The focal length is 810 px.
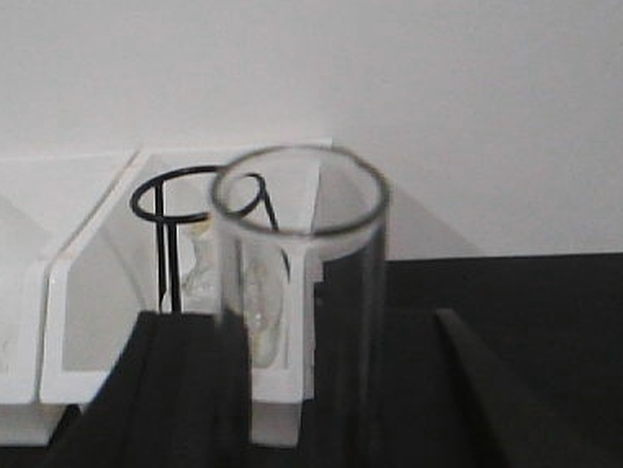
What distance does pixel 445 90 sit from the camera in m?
0.599

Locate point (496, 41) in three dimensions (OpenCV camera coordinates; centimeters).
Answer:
(13.3, -13.8, 57.7)

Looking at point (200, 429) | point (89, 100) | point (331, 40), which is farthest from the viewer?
point (89, 100)

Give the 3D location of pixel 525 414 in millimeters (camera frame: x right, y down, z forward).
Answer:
(23, 19, 92)

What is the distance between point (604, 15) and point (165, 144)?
13.39 inches

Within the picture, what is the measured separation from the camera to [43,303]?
481 mm

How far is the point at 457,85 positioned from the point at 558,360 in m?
0.205

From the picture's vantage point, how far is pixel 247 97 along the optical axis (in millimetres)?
615

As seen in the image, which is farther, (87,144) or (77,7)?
(87,144)

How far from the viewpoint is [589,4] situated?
55.9 centimetres

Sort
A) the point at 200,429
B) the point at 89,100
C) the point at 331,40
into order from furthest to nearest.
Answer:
the point at 89,100
the point at 331,40
the point at 200,429

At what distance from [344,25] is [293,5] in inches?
1.56

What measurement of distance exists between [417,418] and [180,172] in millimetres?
478

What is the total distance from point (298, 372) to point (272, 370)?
1.5cm

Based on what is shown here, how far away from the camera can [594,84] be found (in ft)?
1.923

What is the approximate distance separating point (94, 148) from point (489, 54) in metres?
0.318

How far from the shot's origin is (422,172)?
0.633m

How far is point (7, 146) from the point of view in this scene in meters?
0.655

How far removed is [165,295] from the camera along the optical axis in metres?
0.553

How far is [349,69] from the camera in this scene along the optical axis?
597 millimetres

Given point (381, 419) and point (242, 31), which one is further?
point (242, 31)

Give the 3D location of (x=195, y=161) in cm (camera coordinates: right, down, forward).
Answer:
(-9.1, -5.7, 63.1)

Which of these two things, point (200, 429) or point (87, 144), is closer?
point (200, 429)
